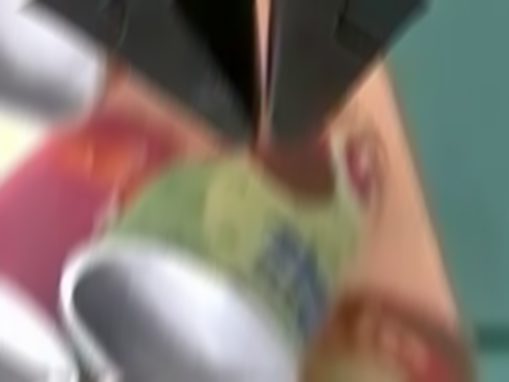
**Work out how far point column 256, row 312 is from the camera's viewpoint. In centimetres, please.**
17.5 cm

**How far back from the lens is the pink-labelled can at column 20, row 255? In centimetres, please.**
21.6 cm

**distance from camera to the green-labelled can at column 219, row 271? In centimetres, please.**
17.4 cm

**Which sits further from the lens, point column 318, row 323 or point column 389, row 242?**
point column 389, row 242

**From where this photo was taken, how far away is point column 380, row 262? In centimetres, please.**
26.1 cm

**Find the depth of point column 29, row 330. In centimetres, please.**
22.8 cm

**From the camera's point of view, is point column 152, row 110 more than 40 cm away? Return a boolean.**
false

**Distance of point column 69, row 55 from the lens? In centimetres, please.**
25.3 cm

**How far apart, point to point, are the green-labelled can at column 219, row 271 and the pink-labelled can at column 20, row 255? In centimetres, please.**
7.0 cm

